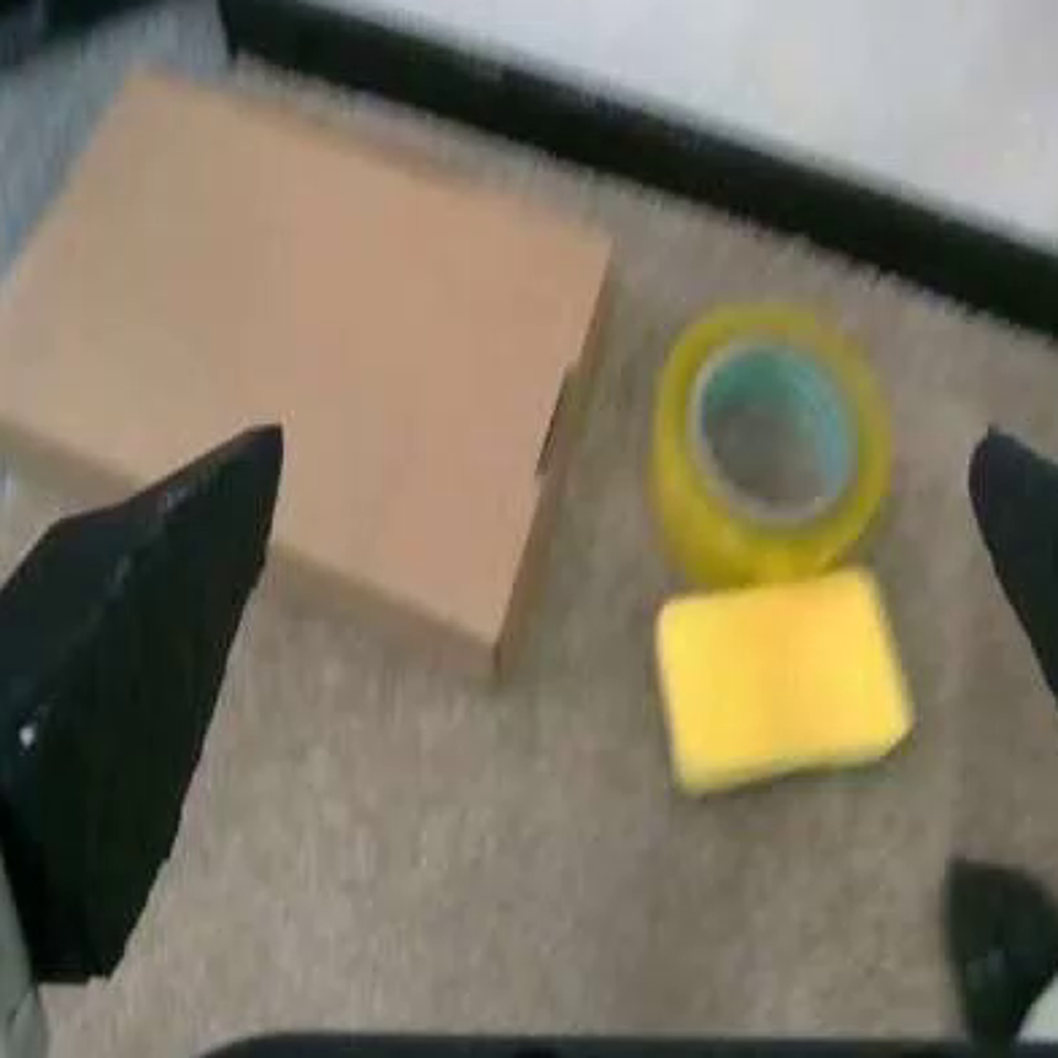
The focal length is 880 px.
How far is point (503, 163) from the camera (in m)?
0.56
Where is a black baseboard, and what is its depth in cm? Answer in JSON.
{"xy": [1016, 279], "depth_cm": 50.8}
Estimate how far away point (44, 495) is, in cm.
45.7
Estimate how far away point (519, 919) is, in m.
0.40
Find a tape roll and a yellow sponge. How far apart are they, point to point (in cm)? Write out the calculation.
Tape roll: pixel (767, 419), depth ≈ 48.0 cm
Yellow sponge: pixel (781, 681), depth ≈ 41.9 cm
Offset in the image plane ≈ 9.6 cm
Depth offset = 48.0 - 41.9 = 6.1 cm
Straight-line distance = √(offset in the image plane² + depth offset²) = √(9.6² + 6.1²) = 11.4 cm
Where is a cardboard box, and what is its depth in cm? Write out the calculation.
Pixel: (236, 265)
Edges: (31, 242), (563, 460)
Apparent size = √((563 - 31)² + (460 - 242)²) = 575 px
Actual size ≈ 29.0 cm
Distance = focal length · actual size / apparent size = 880 · 29.0 / 575 = 44.4 cm
